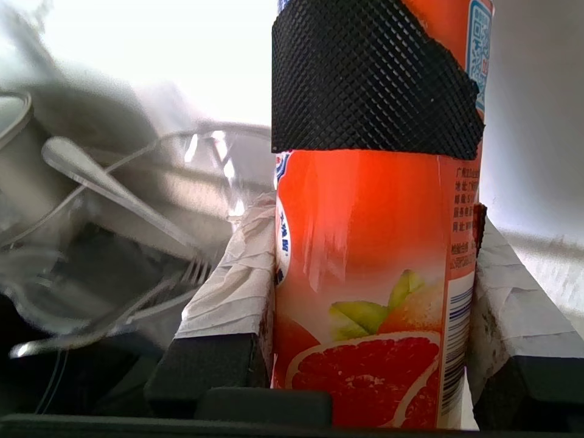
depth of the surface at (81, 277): 0.27 m
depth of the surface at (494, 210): 0.21 m
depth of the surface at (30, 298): 0.21 m
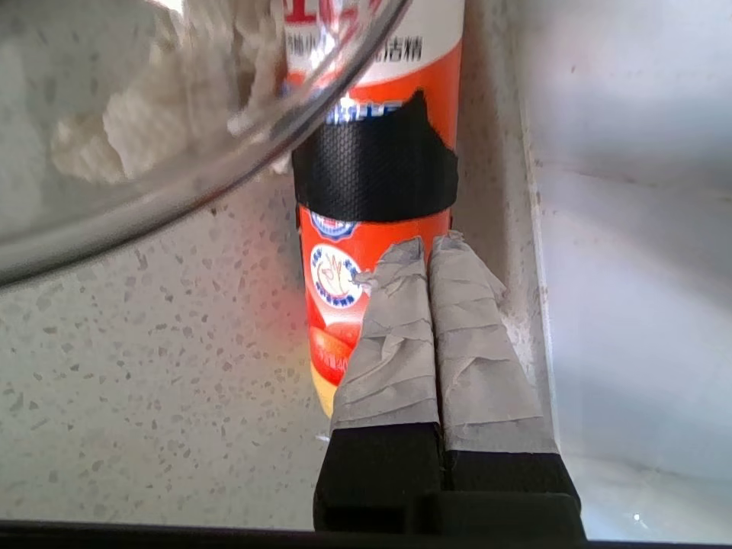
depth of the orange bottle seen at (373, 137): 0.14 m
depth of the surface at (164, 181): 0.15 m
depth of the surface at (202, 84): 0.14 m
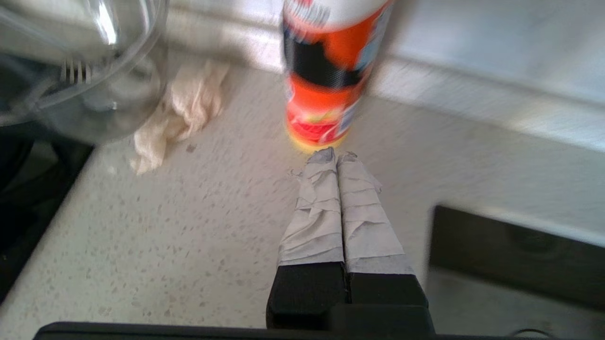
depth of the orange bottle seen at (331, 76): 0.18 m
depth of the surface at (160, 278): 0.22 m
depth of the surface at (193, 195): 0.24 m
